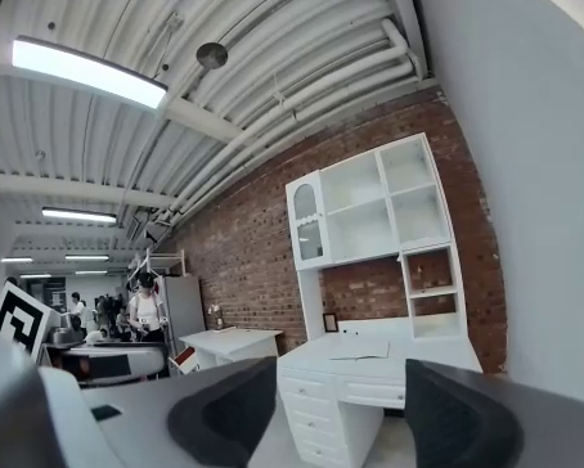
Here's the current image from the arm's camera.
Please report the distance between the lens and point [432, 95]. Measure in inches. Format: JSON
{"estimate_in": 46}
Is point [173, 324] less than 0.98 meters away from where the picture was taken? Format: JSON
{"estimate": false}
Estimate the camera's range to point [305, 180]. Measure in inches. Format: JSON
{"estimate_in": 55}
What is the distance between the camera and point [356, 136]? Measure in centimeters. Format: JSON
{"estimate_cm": 155}
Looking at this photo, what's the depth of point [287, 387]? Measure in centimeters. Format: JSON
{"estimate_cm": 87}
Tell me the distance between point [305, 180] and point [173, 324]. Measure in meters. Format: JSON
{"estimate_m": 2.59}
